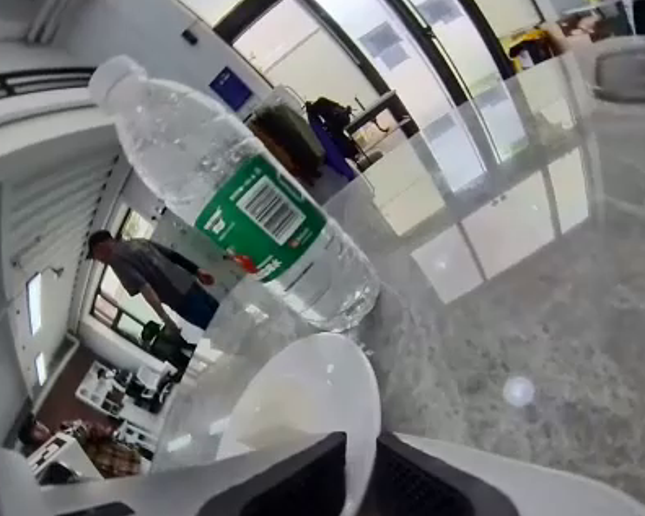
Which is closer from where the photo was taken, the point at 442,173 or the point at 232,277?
the point at 442,173

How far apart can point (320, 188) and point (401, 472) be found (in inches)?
118.23

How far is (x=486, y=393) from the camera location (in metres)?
0.071

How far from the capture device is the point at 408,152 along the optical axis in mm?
390

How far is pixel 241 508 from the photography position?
0.138 feet

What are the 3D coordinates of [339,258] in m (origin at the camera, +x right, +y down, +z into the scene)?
(0.010, 0.000, 0.150)

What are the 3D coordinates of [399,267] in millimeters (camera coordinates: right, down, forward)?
(56, 6, 175)

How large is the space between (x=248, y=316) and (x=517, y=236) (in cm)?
33.9

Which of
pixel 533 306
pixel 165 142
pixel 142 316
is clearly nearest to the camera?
pixel 533 306

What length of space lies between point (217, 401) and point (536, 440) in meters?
0.300

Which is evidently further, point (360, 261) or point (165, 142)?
point (360, 261)

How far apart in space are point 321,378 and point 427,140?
0.384m

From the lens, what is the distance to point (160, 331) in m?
2.936

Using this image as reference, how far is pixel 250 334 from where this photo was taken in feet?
0.983

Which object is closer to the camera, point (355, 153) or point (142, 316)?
point (355, 153)

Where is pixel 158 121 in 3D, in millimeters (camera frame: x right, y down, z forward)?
(-82, -72, 112)

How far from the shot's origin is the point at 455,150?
26.2 centimetres

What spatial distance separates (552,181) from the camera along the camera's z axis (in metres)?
0.120

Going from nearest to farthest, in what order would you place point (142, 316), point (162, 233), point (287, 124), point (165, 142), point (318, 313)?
1. point (165, 142)
2. point (318, 313)
3. point (287, 124)
4. point (162, 233)
5. point (142, 316)

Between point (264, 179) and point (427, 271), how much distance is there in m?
0.110

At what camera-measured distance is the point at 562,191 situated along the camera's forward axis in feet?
0.359

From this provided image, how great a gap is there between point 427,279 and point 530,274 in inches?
2.40

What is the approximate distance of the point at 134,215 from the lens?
3.396m
